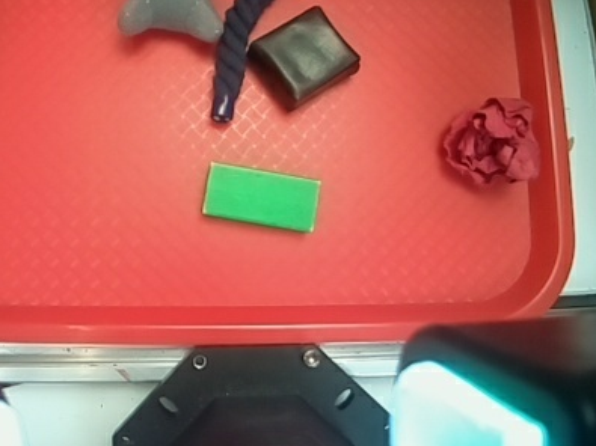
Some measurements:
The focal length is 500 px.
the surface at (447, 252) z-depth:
310mm.
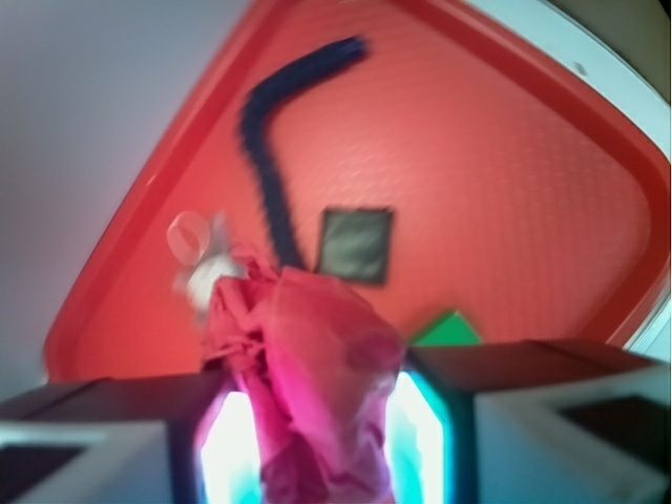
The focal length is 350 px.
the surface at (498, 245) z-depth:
209mm.
